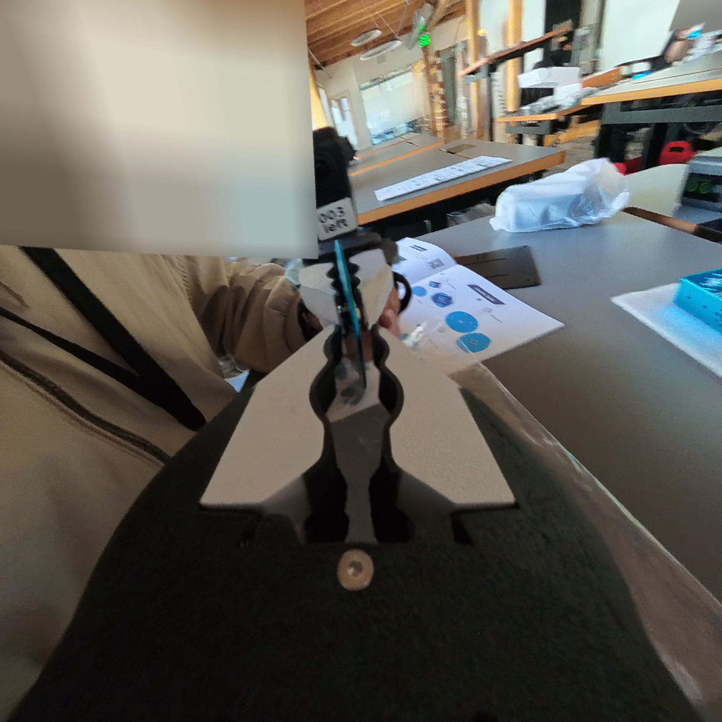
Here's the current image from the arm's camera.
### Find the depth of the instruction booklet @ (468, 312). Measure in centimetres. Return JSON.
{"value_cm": 37.7}

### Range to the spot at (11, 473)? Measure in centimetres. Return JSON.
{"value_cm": 16.0}

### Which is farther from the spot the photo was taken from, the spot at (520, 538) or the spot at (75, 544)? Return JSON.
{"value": "spot at (75, 544)"}

